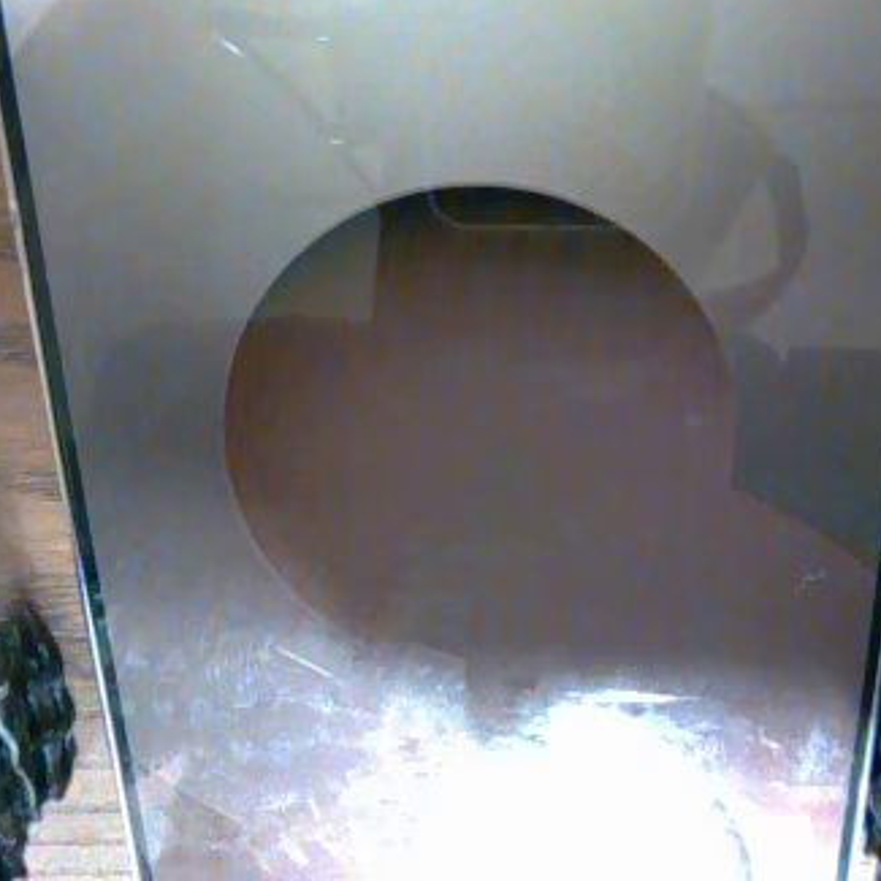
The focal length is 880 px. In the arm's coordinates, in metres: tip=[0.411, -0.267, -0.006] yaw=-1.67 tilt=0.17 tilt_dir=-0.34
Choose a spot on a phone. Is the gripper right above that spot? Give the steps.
Phone: at (478, 172)
Spot straight below the gripper: (460, 705)
Offset right in the picture ≈ 0.000 m
Offset up in the picture ≈ 0.056 m
Picture right, in the arm's axes = (cos(yaw), sin(yaw)) = (cos(-1.67), sin(-1.67)) = (-0.099, -0.995)
Picture up, in the arm's axes = (-sin(yaw), cos(yaw)) = (0.995, -0.099)
Move = offset right × picture right + offset up × picture up = 0.000 × (-0.099, -0.995) + 0.056 × (0.995, -0.099) = (0.056, -0.006) m
New position = tip + move = (0.411, -0.267) + (0.056, -0.006) = (0.467, -0.273) m
Distance to move = √(0.056² + (-0.006)²) = 0.056 m
Lined up (within 0.02 m)? 0.056 ≥ 0.02, so no
